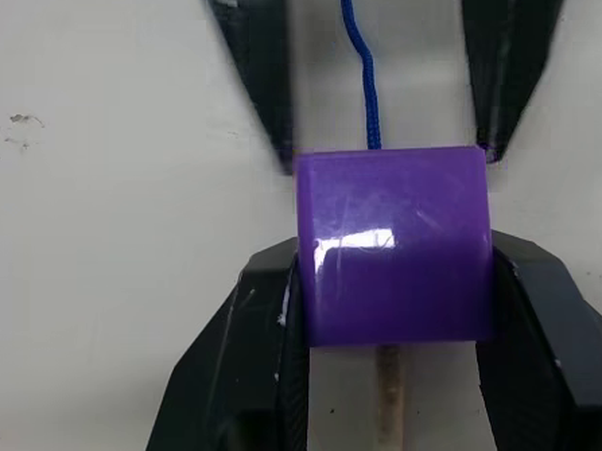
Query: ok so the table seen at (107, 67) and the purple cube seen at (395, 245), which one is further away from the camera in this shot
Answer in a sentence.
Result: Of the table seen at (107, 67) and the purple cube seen at (395, 245), the more remote from the camera is the table.
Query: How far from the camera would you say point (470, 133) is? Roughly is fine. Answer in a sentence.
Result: The distance between the lens and point (470, 133) is 11 centimeters.
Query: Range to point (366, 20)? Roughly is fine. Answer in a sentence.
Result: The camera is separated from point (366, 20) by 12 centimeters.
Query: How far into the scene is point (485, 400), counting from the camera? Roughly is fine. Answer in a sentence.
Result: Measured from the camera, point (485, 400) is 8 centimeters away.
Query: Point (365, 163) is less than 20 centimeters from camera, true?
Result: Yes.
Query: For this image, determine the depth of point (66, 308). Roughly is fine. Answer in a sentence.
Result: Measured from the camera, point (66, 308) is 11 centimeters away.
